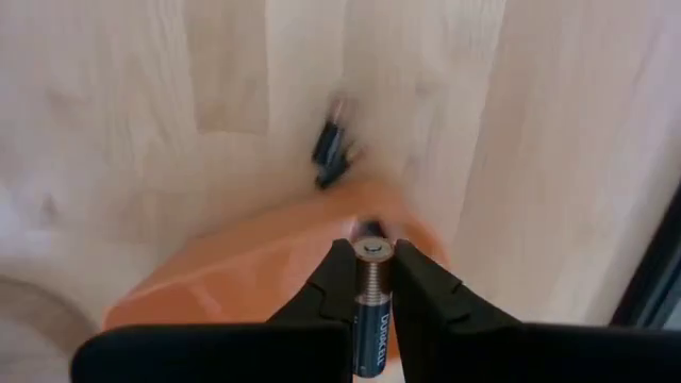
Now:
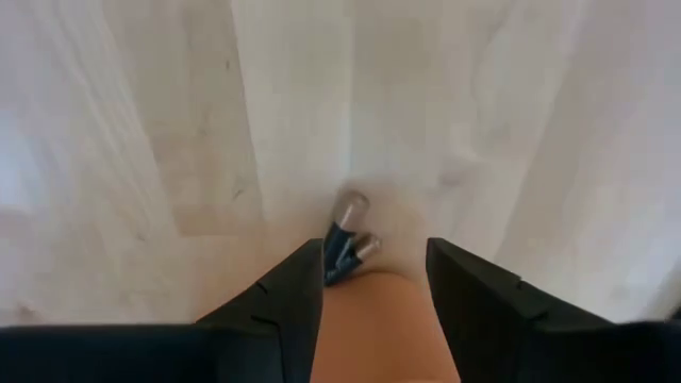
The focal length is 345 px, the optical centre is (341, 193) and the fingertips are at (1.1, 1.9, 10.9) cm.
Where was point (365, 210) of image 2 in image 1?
[354, 110]
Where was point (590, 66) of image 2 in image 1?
out of view
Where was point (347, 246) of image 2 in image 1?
[337, 139]
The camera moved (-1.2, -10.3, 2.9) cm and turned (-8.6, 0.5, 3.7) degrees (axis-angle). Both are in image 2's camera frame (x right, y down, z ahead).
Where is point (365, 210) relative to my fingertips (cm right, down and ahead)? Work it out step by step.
Same point in image 1: (354, 110)
Lens distortion: small
Without the rotation = (354, 110) rotated by (8.6, -0.5, -3.7) degrees = (344, 52)
Parallax in y = 52 - 210 = -158 px
Pixels from centre = 52 - 193 = -141 px
Depth = (focal length * move down - pixels from centre * move ahead) / parallax = (345 * (-10.3) - (-141) * 2.9) / (-158) = (-3553.5 - (-408.9)) / (-158) = -3144.6 / (-158) = 19.9 cm
Right of the camera = (x - centre x) * depth / focal length = (365 - 341) * 19.9 / 345 = 1.4 cm
Down from the camera = (y - centre y) * depth / focal length = (210 - 193) * 19.9 / 345 = 1.0 cm
From the fingertips = (right, down, depth) - fingertips = (1.4, 1.0, 19.9) - (1.1, 1.9, 10.9) = (0.3, -0.9, 9.0) cm
Between the fingers? no
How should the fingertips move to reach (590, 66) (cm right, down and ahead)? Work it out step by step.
Same point in image 1: out of view, so can't triangulate
Depth by eye: about 16.0 cm
Right of the camera: about 11.7 cm
Down from the camera: about -6.0 cm
From the fingertips = (right, down, depth) - fingertips = (11.7, -6.0, 16.0) - (1.1, 1.9, 10.9) = (10.6, -7.9, 5.1) cm
Between the fingers? no
